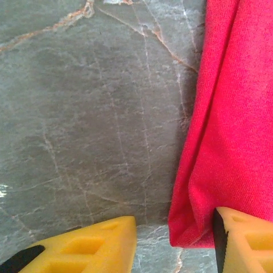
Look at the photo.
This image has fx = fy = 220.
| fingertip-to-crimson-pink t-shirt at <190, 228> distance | 8 mm |
